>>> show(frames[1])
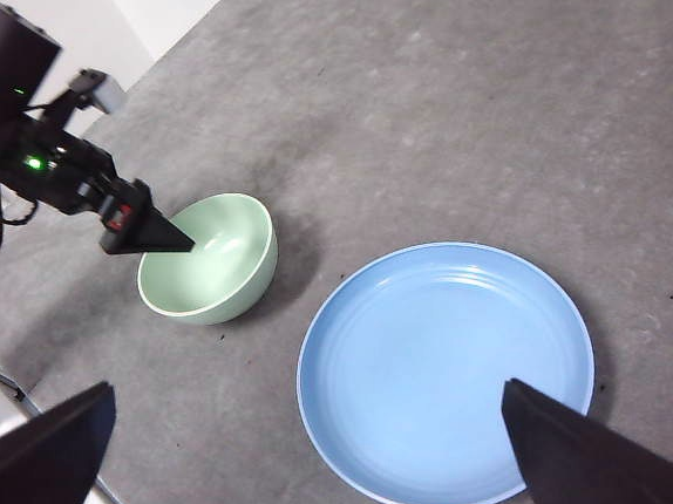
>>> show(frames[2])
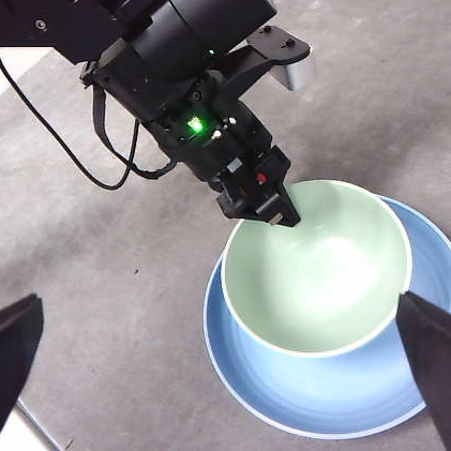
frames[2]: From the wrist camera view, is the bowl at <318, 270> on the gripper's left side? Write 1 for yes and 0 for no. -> 0
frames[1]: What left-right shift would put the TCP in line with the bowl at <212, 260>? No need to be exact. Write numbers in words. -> Left: ten centimetres
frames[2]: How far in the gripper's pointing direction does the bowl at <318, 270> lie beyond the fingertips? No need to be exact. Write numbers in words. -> Twenty-three centimetres
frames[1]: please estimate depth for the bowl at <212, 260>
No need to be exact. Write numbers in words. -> Fifty-three centimetres
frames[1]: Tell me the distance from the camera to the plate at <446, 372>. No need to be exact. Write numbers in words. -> Thirty-eight centimetres
